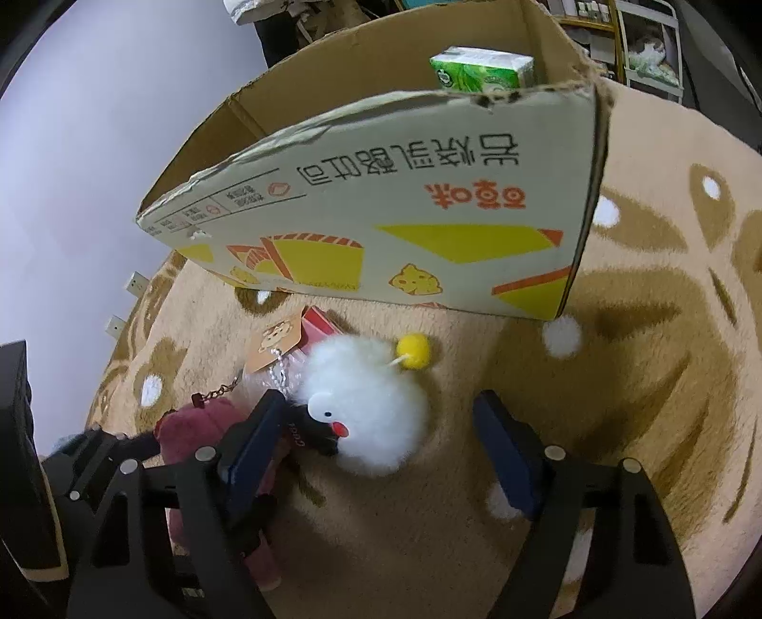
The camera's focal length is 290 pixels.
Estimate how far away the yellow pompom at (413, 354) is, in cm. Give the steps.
Physical size ~ 1.6 cm
Edge pixels: (413, 333), (413, 369)
Apparent size = 369 - 333 = 36 px
Distance = focal length * physical size / apparent size = 290 * 1.6 / 36 = 12.9 cm
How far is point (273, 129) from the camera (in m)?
0.22
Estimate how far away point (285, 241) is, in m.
0.12
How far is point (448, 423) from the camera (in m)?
0.12
